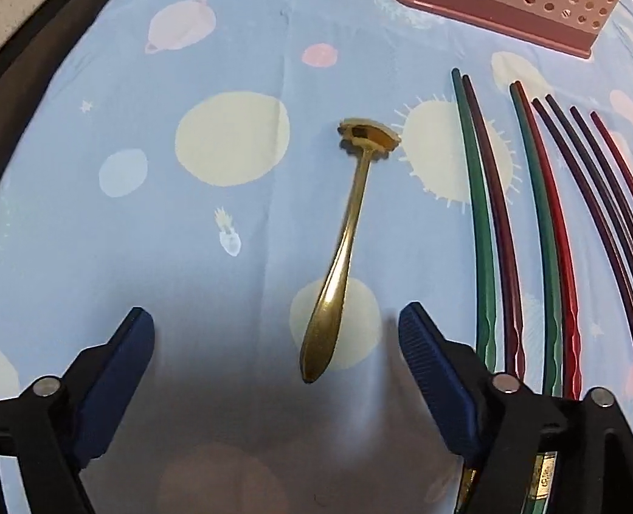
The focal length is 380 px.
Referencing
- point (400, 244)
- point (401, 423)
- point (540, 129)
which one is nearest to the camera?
point (401, 423)

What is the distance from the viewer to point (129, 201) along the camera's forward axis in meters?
0.14

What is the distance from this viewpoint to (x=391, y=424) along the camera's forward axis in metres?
0.12

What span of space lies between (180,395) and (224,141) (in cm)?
10.7

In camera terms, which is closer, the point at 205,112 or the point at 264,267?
the point at 264,267

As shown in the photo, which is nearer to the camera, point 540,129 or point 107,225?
point 107,225

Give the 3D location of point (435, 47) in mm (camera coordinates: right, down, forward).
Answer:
(76, -123, 193)

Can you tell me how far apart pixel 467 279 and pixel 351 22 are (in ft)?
0.53

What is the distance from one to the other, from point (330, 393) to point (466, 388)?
0.190 feet

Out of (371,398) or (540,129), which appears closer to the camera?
(371,398)

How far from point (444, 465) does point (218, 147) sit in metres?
0.16

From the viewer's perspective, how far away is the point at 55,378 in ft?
0.23

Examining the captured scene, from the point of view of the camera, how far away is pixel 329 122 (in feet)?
0.54

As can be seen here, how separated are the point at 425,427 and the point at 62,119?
0.723ft

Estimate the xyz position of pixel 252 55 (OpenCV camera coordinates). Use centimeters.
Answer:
(-3.2, -10.6, 17.5)

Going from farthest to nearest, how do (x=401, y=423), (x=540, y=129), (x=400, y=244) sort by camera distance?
(x=540, y=129), (x=400, y=244), (x=401, y=423)

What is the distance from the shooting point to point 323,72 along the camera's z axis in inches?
6.89

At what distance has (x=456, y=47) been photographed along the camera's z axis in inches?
7.69

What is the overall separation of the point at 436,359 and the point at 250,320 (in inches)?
2.64

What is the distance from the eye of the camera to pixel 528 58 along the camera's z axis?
202 millimetres

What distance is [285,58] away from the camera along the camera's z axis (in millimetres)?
176

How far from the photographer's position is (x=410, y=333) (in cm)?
11.6

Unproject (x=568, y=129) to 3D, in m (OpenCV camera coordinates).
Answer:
(0.158, -0.070, 0.181)
